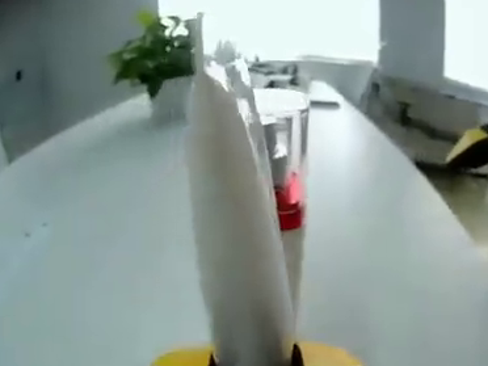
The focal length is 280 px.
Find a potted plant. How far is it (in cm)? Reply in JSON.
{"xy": [155, 61], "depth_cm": 66.2}
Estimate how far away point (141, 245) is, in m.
0.298
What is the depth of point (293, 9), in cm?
155.7
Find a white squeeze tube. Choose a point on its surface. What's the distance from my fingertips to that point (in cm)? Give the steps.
Where the fingertips would meet: at (238, 333), depth ~ 12.4 cm
White squeeze tube: at (234, 210), depth ~ 6.5 cm
Ahead = object depth - fingertip depth = 6.5 - 12.4 = -5.9 cm
Right of the fingertips ~ 0.0 cm
Down from the fingertips ~ -5.4 cm
Distance = sqrt(ahead**2 + right**2 + down**2) = sqrt((-5.9)**2 + 0.0**2 + (-5.4)**2) = 8.0 cm
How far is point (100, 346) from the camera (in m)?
0.191
